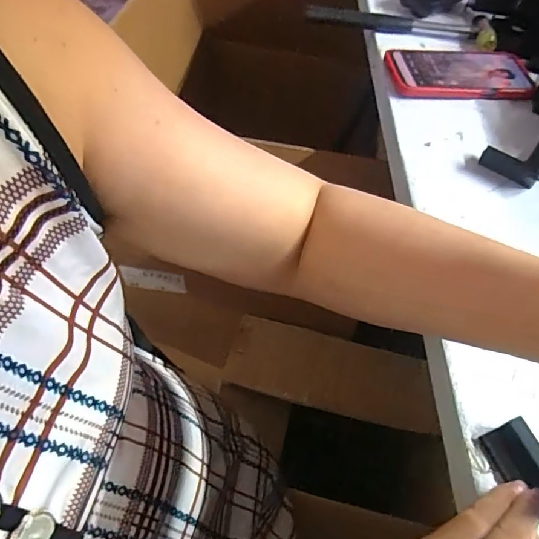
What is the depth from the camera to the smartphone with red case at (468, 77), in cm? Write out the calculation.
Edges: (388, 73), (531, 77)
True span parallel to the image plane ~ 16.2 cm
Span in pixels = sqrt((531 - 388)**2 + (77 - 73)**2) = 143 px
Focal length ~ 460 px
Distance from the camera = focal length * true span / span in pixels = 460 * 16.2 / 143 = 52.1 cm
